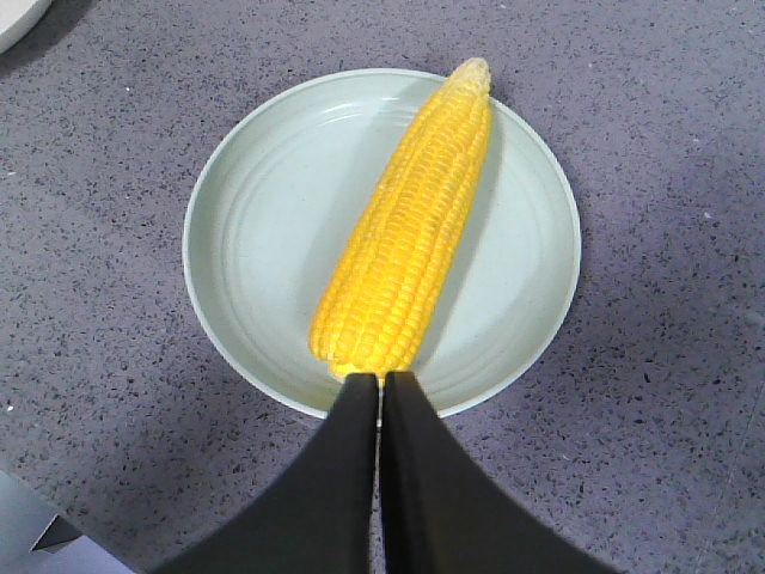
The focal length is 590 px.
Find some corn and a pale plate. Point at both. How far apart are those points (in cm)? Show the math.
Corn: pixel (375, 307), depth ≈ 25.4 cm
Pale plate: pixel (282, 190), depth ≈ 32.4 cm
Offset across the image ≈ 7.9 cm
Depth offset = 32.4 - 25.4 = 7.0 cm
Distance = sqrt(offset across the image^2 + depth offset^2) = sqrt(7.9^2 + 7.0^2) = 10.6 cm
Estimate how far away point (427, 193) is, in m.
0.273
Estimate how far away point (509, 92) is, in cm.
36.0
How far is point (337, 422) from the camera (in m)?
0.093
